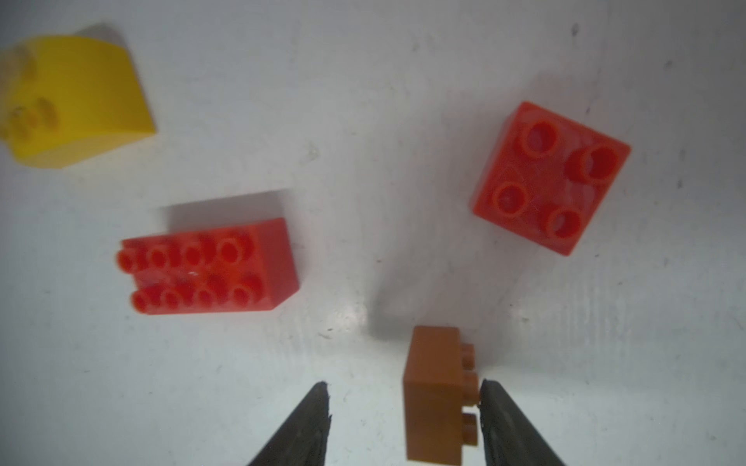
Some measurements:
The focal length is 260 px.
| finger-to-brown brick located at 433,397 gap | 1.7 centimetres. |
